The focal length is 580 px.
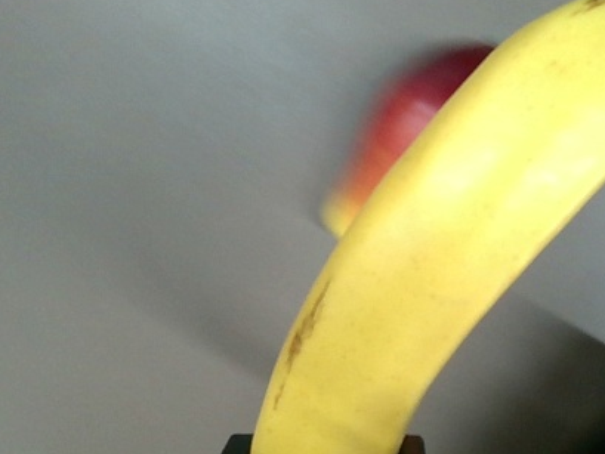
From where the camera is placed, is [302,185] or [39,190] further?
[39,190]

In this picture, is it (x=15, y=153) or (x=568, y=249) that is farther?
(x=15, y=153)

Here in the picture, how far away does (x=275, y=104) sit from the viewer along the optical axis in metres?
0.334

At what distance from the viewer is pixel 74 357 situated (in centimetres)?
37.7

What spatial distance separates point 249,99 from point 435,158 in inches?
9.38

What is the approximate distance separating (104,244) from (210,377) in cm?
10.5

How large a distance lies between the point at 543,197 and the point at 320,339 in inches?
2.15

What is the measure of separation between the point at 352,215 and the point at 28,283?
0.223m

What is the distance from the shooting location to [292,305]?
0.341m

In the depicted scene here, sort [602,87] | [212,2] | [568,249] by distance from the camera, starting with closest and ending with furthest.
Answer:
[602,87] → [568,249] → [212,2]

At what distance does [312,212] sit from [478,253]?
22.5 cm

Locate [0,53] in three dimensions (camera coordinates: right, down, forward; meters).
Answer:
(-0.179, -0.102, 0.369)

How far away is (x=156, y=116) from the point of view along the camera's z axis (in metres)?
0.350

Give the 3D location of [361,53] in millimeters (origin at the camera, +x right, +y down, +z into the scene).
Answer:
(33, -95, 321)

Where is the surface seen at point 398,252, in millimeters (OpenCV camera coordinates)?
(20, 5, 115)

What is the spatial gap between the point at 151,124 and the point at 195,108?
0.029 metres

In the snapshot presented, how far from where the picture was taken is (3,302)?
385mm

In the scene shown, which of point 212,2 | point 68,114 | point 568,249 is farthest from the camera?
point 68,114

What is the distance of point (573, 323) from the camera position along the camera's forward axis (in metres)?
0.305

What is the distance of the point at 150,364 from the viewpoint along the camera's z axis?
0.365 metres

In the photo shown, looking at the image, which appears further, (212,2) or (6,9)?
(6,9)

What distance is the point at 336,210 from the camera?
0.961 feet

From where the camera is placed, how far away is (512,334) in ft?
1.028
